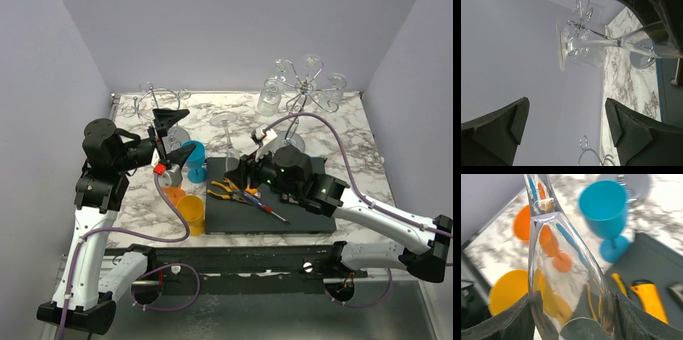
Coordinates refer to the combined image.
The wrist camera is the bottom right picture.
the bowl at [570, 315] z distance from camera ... 132 millimeters
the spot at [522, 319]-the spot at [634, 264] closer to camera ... The spot at [522, 319]
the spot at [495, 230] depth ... 623 millimeters
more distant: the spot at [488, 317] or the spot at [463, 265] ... The spot at [463, 265]
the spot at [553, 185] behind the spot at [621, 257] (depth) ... 225 millimeters
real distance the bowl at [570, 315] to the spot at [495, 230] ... 555 millimeters
